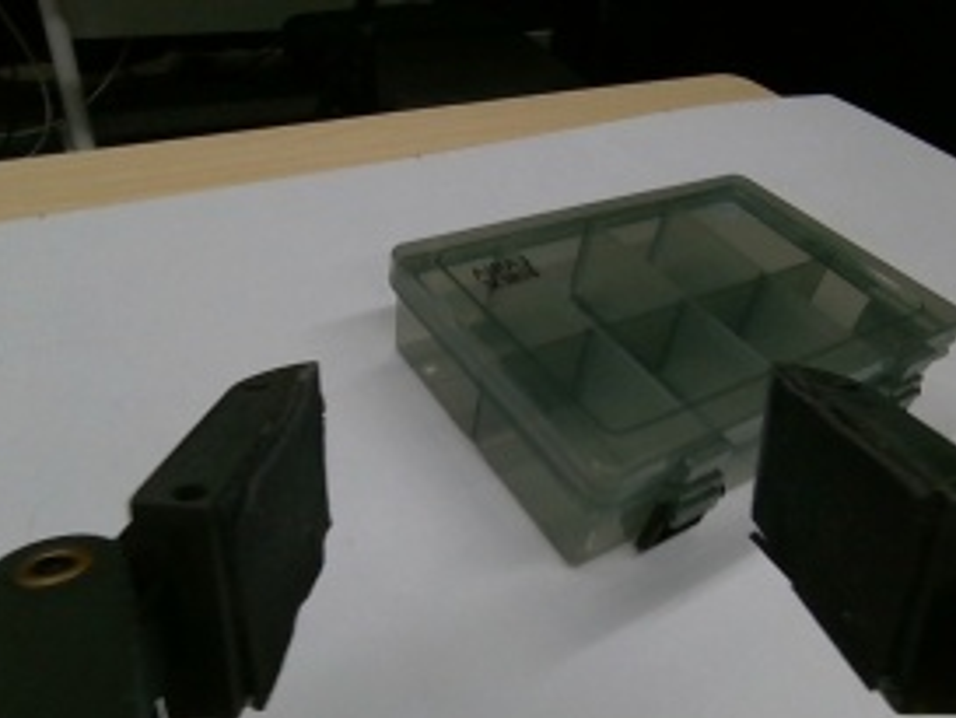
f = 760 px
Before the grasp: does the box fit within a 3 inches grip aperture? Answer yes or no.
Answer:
no
